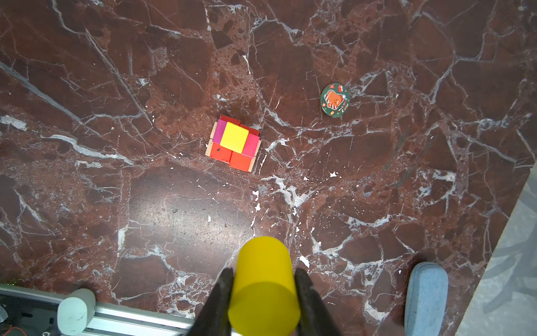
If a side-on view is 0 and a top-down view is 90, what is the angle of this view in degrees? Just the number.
78
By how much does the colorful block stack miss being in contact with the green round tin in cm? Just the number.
11.2
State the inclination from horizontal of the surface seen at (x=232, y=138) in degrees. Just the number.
1
